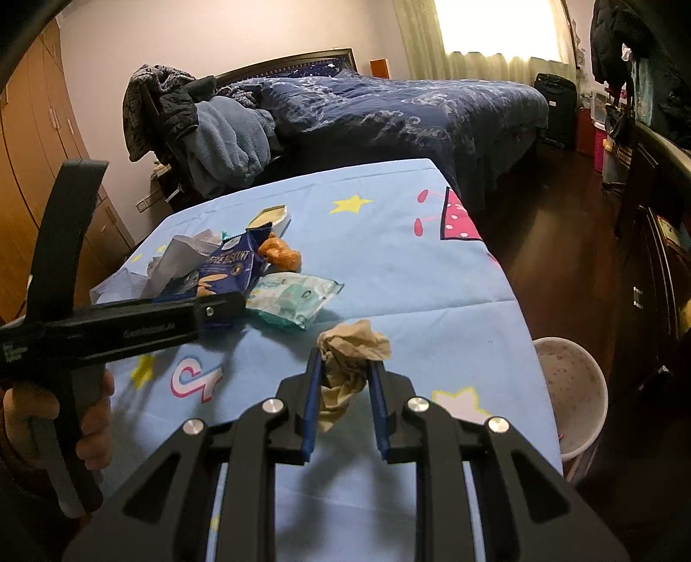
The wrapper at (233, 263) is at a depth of 22.7 cm.
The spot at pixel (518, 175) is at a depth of 132.4 cm.
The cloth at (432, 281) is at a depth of 19.5 cm.
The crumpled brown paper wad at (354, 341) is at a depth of 11.0 cm.
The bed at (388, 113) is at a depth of 55.9 cm.
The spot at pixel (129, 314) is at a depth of 8.8 cm.
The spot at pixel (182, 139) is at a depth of 62.5 cm.
